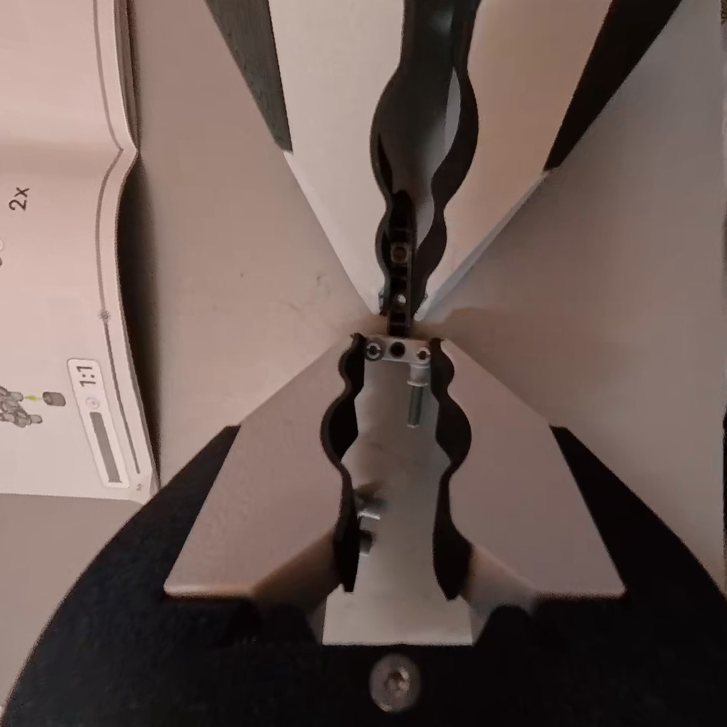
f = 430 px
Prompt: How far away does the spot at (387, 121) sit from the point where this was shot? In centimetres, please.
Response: Estimated at 15.1 cm.

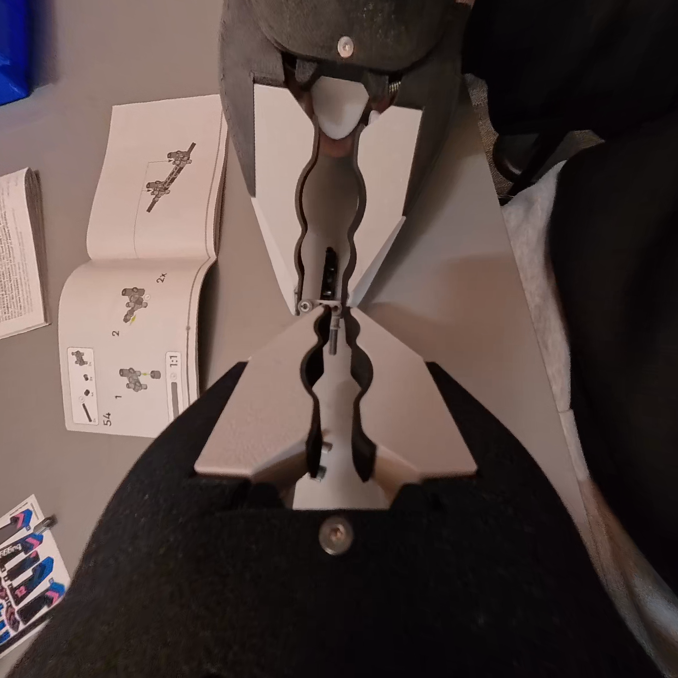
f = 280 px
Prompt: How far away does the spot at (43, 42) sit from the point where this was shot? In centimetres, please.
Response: Estimated at 25.8 cm.

